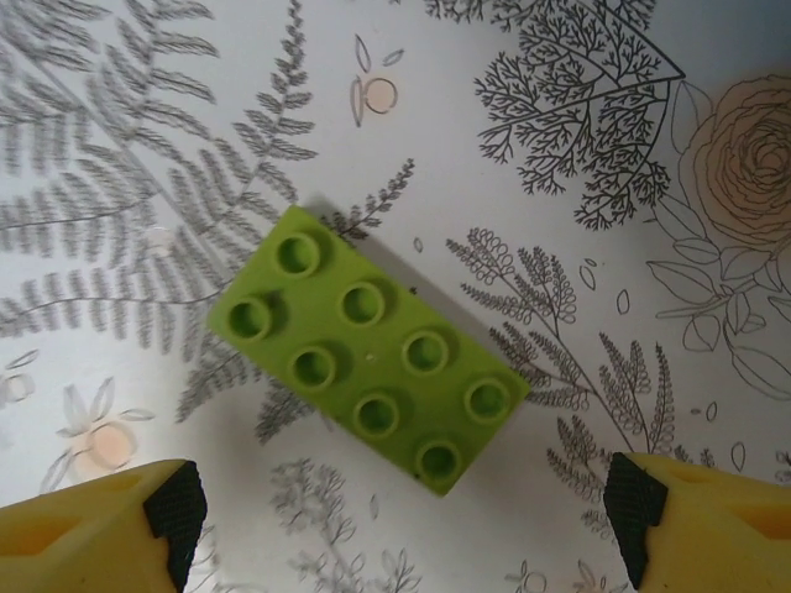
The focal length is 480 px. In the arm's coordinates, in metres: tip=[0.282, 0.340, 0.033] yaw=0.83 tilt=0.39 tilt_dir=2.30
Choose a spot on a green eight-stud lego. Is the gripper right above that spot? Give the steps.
Green eight-stud lego: at (371, 358)
Spot straight below the gripper: (403, 464)
Error right in the picture ≈ -0.007 m
Error up in the picture ≈ 0.022 m
Picture right, in the arm's axes = (cos(yaw), sin(yaw)) = (cos(0.83), sin(0.83)) = (0.675, 0.738)
Picture up, in the arm's axes = (-sin(yaw), cos(yaw)) = (-0.738, 0.675)
Move = error right * picture right + error up * picture up = -0.007 * (0.675, 0.738) + 0.022 * (-0.738, 0.675) = (-0.021, 0.010) m
Target = tip + move = (0.282, 0.340) + (-0.021, 0.010) = (0.261, 0.350) m
Distance to move = sqrt((-0.021)^2 + 0.010^2) = 0.023 m
Lined up (within 0.02 m)? 0.023 >= 0.02, so no
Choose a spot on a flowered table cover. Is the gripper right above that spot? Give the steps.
Flowered table cover: at (643, 111)
Spot straight below the gripper: (403, 464)
Error right in the picture ≈ 0.056 m
Error up in the picture ≈ 0.075 m
Picture right, in the arm's axes = (cos(yaw), sin(yaw)) = (cos(0.83), sin(0.83)) = (0.675, 0.738)
Picture up, in the arm's axes = (-sin(yaw), cos(yaw)) = (-0.738, 0.675)
Move = error right * picture right + error up * picture up = 0.056 * (0.675, 0.738) + 0.075 * (-0.738, 0.675) = (-0.018, 0.092) m
Target = tip + move = (0.282, 0.340) + (-0.018, 0.092) = (0.264, 0.432) m
Distance to move = sqrt((-0.018)^2 + 0.092^2) = 0.094 m
Lined up (within 0.02 m)? 0.094 >= 0.02, so no
